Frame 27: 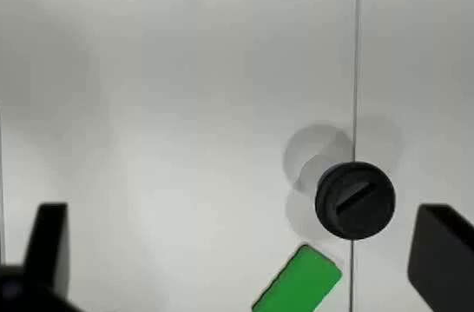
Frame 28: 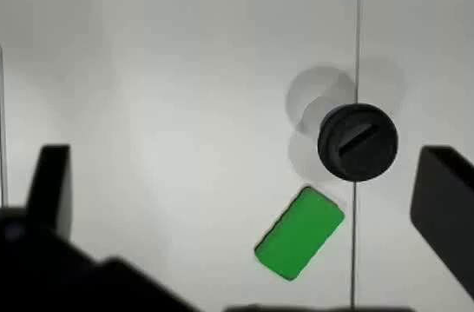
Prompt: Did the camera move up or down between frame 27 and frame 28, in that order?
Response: down

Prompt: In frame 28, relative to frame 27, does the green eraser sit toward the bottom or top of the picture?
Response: top

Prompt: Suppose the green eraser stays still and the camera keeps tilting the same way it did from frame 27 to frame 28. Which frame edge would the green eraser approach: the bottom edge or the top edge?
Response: the top edge

